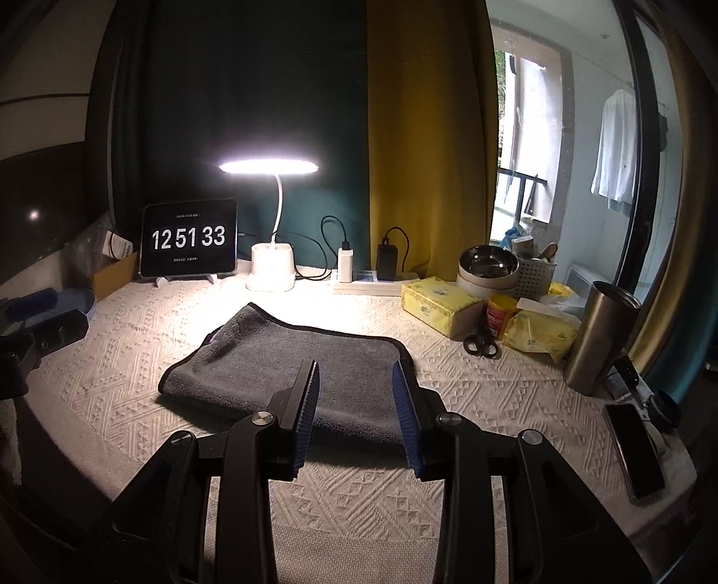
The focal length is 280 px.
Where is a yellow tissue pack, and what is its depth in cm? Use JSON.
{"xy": [435, 301], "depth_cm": 43.6}
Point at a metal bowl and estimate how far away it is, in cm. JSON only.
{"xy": [489, 266], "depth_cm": 49.2}
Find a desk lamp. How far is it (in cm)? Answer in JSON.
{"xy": [273, 260], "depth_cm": 56.2}
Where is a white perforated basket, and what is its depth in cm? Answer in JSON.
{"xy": [534, 272], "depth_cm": 46.9}
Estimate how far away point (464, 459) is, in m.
0.059
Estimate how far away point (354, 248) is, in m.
0.608
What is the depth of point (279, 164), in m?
0.383
